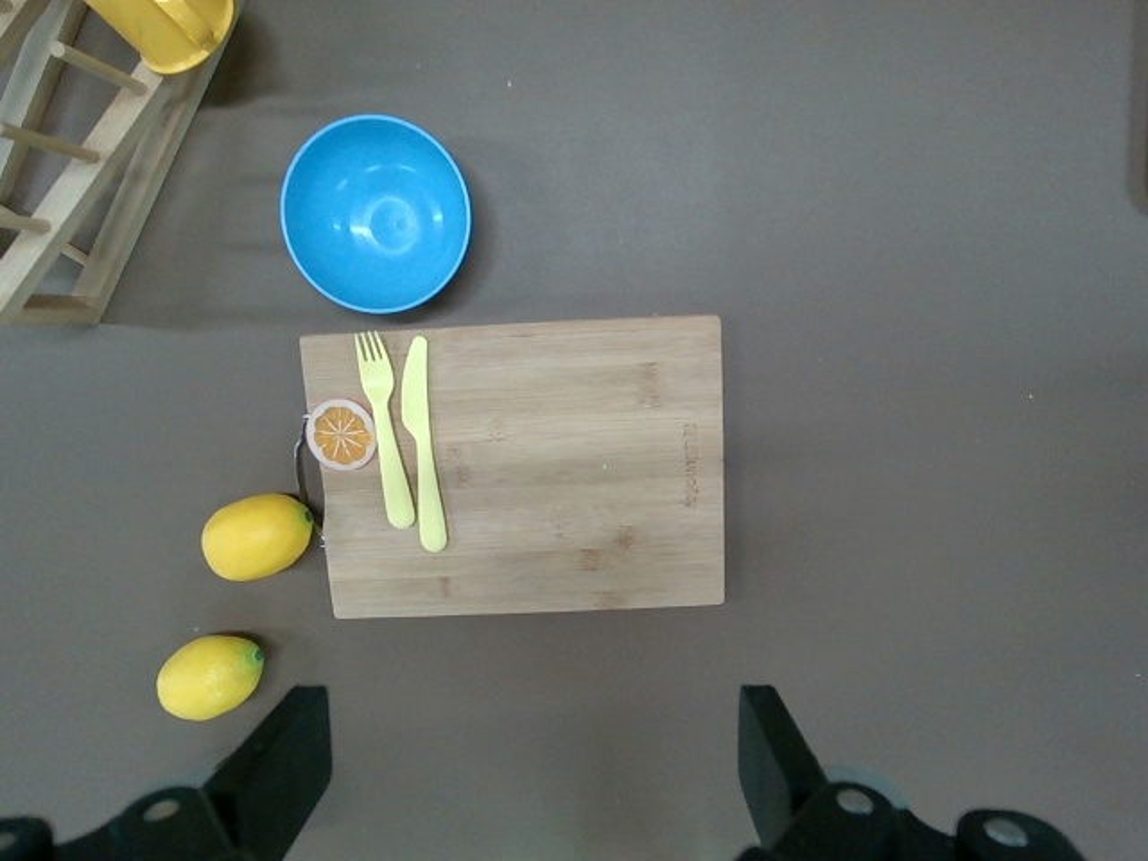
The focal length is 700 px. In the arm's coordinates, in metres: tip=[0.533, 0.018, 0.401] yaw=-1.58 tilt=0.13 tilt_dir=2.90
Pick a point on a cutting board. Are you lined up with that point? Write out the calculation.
Cutting board: pixel (580, 429)
Going straight down, the gripper lands at: (581, 409)
Offset right in the picture ≈ -0.001 m
Offset up in the picture ≈ -0.016 m
Picture right, in the arm's axes = (cos(yaw), sin(yaw)) = (cos(-1.58), sin(-1.58)) = (-0.009, -1.000)
Picture up, in the arm's axes = (-sin(yaw), cos(yaw)) = (1.000, -0.009)
Move = offset right · picture right + offset up · picture up = -0.001 · (-0.009, -1.000) + (-0.016) · (1.000, -0.009) = (-0.016, 0.001) m
Target = tip + move = (0.533, 0.018) + (-0.016, 0.001) = (0.517, 0.019) m
Length of the move = √((-0.016)² + 0.001²) = 0.016 m
Lined up (within 0.02 m)? 0.016 < 0.02, so yes
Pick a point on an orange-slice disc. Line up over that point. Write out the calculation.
Orange-slice disc: pixel (341, 429)
Going straight down, the gripper lands at: (581, 409)
Offset right in the picture ≈ -0.191 m
Offset up in the picture ≈ -0.012 m
Picture right, in the arm's axes = (cos(yaw), sin(yaw)) = (cos(-1.58), sin(-1.58)) = (-0.009, -1.000)
Picture up, in the arm's axes = (-sin(yaw), cos(yaw)) = (1.000, -0.009)
Move = offset right · picture right + offset up · picture up = -0.191 · (-0.009, -1.000) + (-0.012) · (1.000, -0.009) = (-0.010, 0.191) m
Target = tip + move = (0.533, 0.018) + (-0.010, 0.191) = (0.523, 0.209) m
Length of the move = √((-0.010)² + 0.191²) = 0.191 m
Lined up to begin with (within 0.02 m)? 0.191 ≥ 0.02, so no
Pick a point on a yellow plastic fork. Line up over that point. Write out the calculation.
Yellow plastic fork: pixel (377, 375)
Going straight down, the gripper lands at: (581, 409)
Offset right in the picture ≈ -0.158 m
Offset up in the picture ≈ 0.031 m
Picture right, in the arm's axes = (cos(yaw), sin(yaw)) = (cos(-1.58), sin(-1.58)) = (-0.009, -1.000)
Picture up, in the arm's axes = (-sin(yaw), cos(yaw)) = (1.000, -0.009)
Move = offset right · picture right + offset up · picture up = -0.158 · (-0.009, -1.000) + 0.031 · (1.000, -0.009) = (0.032, 0.158) m
Target = tip + move = (0.533, 0.018) + (0.032, 0.158) = (0.565, 0.176) m
Length of the move = √(0.032² + 0.158²) = 0.161 m
Lined up to begin with (within 0.02 m)? 0.161 ≥ 0.02, so no
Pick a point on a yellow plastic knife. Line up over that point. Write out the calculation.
Yellow plastic knife: pixel (417, 399)
Going straight down, the gripper lands at: (581, 409)
Offset right in the picture ≈ -0.129 m
Offset up in the picture ≈ 0.011 m
Picture right, in the arm's axes = (cos(yaw), sin(yaw)) = (cos(-1.58), sin(-1.58)) = (-0.009, -1.000)
Picture up, in the arm's axes = (-sin(yaw), cos(yaw)) = (1.000, -0.009)
Move = offset right · picture right + offset up · picture up = -0.129 · (-0.009, -1.000) + 0.011 · (1.000, -0.009) = (0.012, 0.129) m
Target = tip + move = (0.533, 0.018) + (0.012, 0.129) = (0.545, 0.147) m
Length of the move = √(0.012² + 0.129²) = 0.130 m
Lined up to begin with (within 0.02 m)? 0.130 ≥ 0.02, so no
